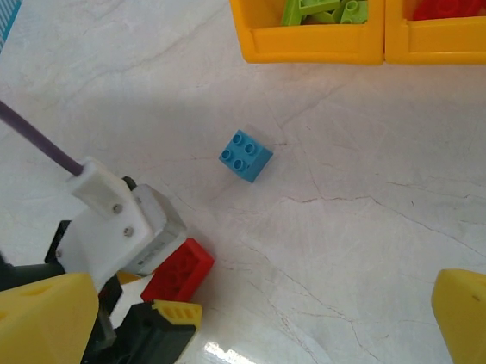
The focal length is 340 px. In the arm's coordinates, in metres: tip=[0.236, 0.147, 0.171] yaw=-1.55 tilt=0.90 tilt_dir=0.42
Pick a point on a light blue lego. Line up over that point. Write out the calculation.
Light blue lego: pixel (245, 156)
Spot straight below the gripper: (367, 284)
Error right in the image: about -0.084 m
Error up in the image: about 0.102 m
Image right, in the arm's axes = (cos(yaw), sin(yaw)) = (cos(-1.55), sin(-1.55)) = (0.021, -1.000)
Image up, in the arm's axes = (-sin(yaw), cos(yaw)) = (1.000, 0.021)
Move = error right * image right + error up * image up = -0.084 * (0.021, -1.000) + 0.102 * (1.000, 0.021) = (0.100, 0.086) m
Target = tip + move = (0.236, 0.147) + (0.100, 0.086) = (0.336, 0.233) m
Length of the move = sqrt(0.100^2 + 0.086^2) = 0.132 m
Lined up already (within 0.02 m)? 0.132 >= 0.02, so no
